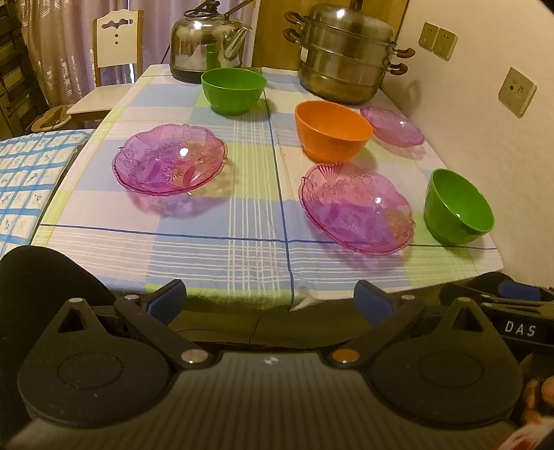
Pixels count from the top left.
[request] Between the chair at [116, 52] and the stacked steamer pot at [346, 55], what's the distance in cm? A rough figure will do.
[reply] About 151 centimetres.
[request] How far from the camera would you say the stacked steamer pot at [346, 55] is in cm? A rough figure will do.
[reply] About 55 centimetres.
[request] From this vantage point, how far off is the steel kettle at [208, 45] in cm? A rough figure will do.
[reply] About 57 centimetres.
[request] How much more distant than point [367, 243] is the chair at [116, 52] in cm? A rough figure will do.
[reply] About 84 centimetres.
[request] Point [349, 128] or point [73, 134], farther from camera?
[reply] Point [73, 134].
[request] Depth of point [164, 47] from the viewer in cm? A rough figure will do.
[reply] About 132 centimetres.
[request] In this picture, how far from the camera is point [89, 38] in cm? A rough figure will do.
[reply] About 109 centimetres.
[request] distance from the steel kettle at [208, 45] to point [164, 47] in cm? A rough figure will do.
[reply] About 114 centimetres.
